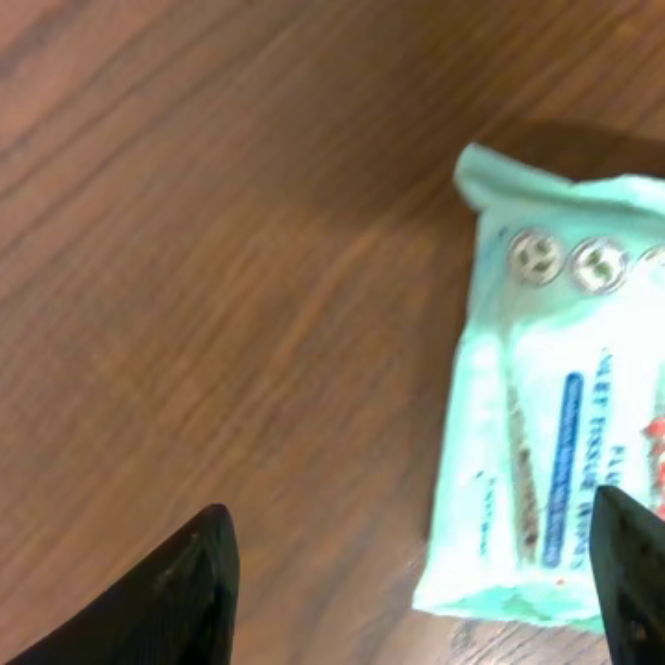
Need to know: does aligning with the packet at [606, 353] require a leftward move of the jaws? Yes or no? -> No.
What's the vertical misalignment between the gripper heading and the packet at [606, 353], seen in the wrist cam? [mm] -> up 4
Teleop check — nudging the hand 31 millimeters forward, would it still be short of the packet at [606, 353]? Yes or no? -> Yes.
